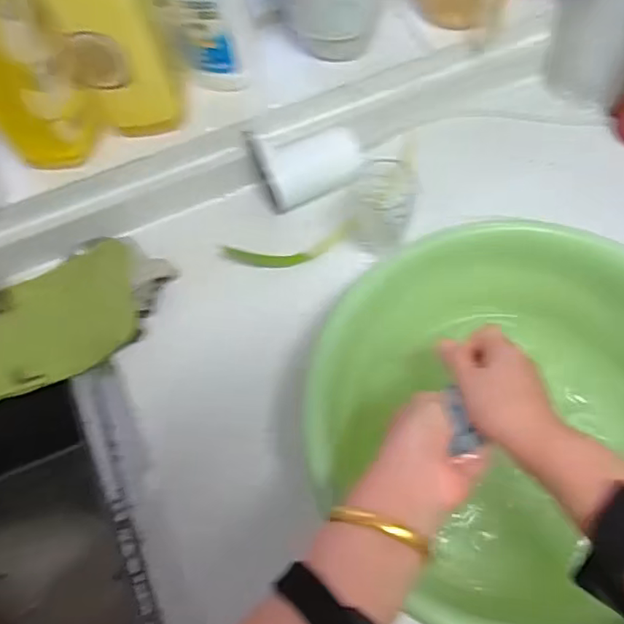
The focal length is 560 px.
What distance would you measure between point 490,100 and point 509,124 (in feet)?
0.14

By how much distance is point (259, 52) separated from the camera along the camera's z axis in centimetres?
69.3

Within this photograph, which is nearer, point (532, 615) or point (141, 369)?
point (532, 615)

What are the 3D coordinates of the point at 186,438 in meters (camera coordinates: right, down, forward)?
(-0.121, 0.129, 0.570)

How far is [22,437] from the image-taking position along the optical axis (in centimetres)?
78.4

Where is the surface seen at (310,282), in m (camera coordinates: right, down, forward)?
(0.003, -0.030, 0.647)

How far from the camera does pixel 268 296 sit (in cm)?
64.0

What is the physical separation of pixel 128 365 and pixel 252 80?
36.2cm

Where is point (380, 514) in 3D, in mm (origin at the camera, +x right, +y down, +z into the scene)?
(41, 118, 312)

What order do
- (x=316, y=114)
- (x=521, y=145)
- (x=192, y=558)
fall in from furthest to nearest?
(x=521, y=145) > (x=316, y=114) > (x=192, y=558)

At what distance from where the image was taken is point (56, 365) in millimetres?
617

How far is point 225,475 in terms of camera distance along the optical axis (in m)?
0.55

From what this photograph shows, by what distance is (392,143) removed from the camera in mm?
723

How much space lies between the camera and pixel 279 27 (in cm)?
69.0

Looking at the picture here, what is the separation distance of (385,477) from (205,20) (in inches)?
19.62

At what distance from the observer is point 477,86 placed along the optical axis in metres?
0.78

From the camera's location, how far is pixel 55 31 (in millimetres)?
561

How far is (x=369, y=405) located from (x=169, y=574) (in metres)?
0.24

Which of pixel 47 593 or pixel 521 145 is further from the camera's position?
pixel 521 145

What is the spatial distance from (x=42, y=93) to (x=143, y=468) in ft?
1.21

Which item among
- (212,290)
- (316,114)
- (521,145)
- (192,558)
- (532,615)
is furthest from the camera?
(521,145)

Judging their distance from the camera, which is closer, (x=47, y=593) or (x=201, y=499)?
(x=201, y=499)

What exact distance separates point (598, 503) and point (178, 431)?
40.9cm
